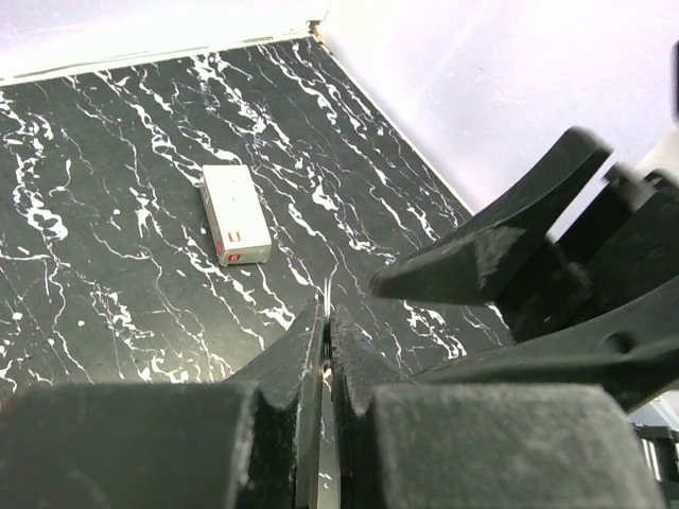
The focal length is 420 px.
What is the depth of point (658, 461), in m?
0.397
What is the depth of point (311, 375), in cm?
8.3
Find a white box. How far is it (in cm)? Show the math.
Position in the image: (236, 212)
Endpoints: (222, 165), (248, 263)
Size in pixels = √((248 − 222)² + (263 − 165)²) = 101 px
Real size ≈ 11.8 cm
Depth = focal length × real size / size in pixels = 420 × 11.8 / 101 = 49.1 cm
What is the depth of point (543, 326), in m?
0.201
